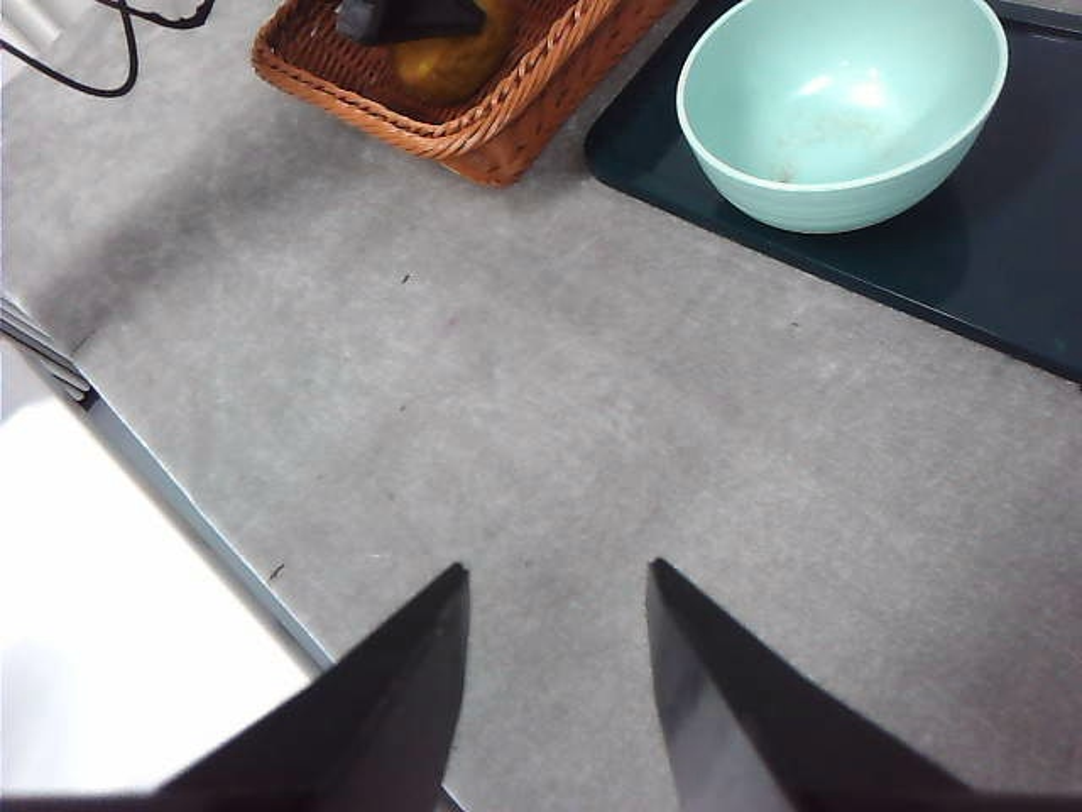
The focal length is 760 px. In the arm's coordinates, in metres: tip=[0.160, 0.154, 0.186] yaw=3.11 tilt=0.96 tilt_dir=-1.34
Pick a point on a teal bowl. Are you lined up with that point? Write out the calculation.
Teal bowl: at (829, 110)
Spot straight below the gripper: (721, 736)
Error right in the image ~ 0.079 m
Error up in the image ~ 0.261 m
Image right, in the arm's axes = (cos(yaw), sin(yaw)) = (cos(3.11), sin(3.11)) = (-1.000, 0.032)
Image up, in the arm's axes = (-sin(yaw), cos(yaw)) = (-0.032, -1.000)
Move = error right * image right + error up * image up = 0.079 * (-1.000, 0.032) + 0.261 * (-0.032, -1.000) = (-0.087, -0.258) m
Goal = tip + move = (0.160, 0.154) + (-0.087, -0.258) = (0.073, -0.104) m
Distance to move = sqrt((-0.087)**2 + (-0.258)**2) = 0.272 m
Lined up (within 0.02 m)? 0.272 >= 0.02, so no
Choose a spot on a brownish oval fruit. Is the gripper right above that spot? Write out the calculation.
Brownish oval fruit: at (442, 68)
Spot straight below the gripper: (721, 736)
Error right in the image ~ -0.105 m
Error up in the image ~ 0.324 m
Image right, in the arm's axes = (cos(yaw), sin(yaw)) = (cos(3.11), sin(3.11)) = (-1.000, 0.032)
Image up, in the arm's axes = (-sin(yaw), cos(yaw)) = (-0.032, -1.000)
Move = error right * image right + error up * image up = -0.105 * (-1.000, 0.032) + 0.324 * (-0.032, -1.000) = (0.095, -0.327) m
Goal = tip + move = (0.160, 0.154) + (0.095, -0.327) = (0.255, -0.173) m
Distance to move = sqrt(0.095**2 + (-0.327)**2) = 0.341 m
Lined up (within 0.02 m)? 0.341 >= 0.02, so no
